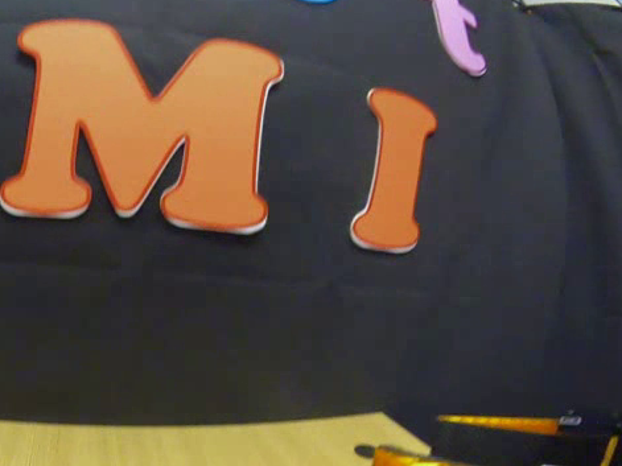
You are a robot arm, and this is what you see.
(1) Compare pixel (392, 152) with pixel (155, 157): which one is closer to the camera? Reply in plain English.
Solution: Pixel (155, 157) is the nearer one.
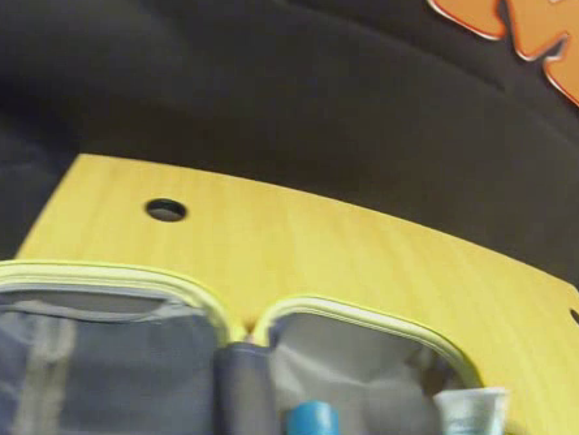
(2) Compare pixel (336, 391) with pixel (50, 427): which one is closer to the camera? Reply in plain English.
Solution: Pixel (50, 427) is the nearer one.
